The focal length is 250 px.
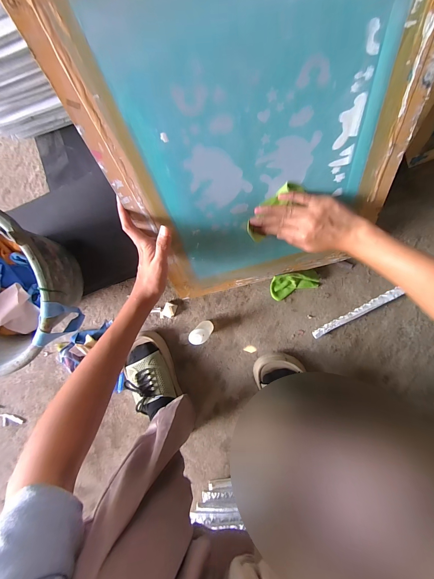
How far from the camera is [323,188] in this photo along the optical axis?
14.50 inches

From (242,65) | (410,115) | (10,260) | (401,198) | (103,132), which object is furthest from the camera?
(401,198)

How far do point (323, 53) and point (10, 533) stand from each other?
48.4cm

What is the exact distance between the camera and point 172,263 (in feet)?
1.44

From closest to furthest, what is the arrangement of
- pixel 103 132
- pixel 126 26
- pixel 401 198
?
pixel 126 26, pixel 103 132, pixel 401 198

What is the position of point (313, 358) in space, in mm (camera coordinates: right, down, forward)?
(208, 150, 548)

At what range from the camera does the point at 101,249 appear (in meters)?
0.55

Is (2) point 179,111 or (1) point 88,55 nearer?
(1) point 88,55

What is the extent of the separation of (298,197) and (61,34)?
29.8 centimetres

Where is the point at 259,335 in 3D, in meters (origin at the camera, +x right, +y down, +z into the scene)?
(0.093, 0.099, 0.552)

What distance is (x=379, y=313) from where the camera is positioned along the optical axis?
53.0 cm

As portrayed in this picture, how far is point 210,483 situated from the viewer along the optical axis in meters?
0.58

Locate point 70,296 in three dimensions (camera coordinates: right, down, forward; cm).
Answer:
(-25.4, 1.2, 43.9)

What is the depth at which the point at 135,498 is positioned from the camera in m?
0.25

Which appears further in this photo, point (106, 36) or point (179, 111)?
point (179, 111)

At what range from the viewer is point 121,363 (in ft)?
1.05

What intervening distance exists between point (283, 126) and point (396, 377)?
54.6 centimetres

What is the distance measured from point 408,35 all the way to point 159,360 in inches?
22.39

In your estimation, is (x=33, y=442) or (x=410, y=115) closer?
(x=33, y=442)

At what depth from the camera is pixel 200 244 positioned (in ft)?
1.36

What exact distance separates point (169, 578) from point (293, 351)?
16.11 inches

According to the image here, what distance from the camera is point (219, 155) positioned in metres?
0.30

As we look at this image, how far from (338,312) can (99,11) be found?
556mm
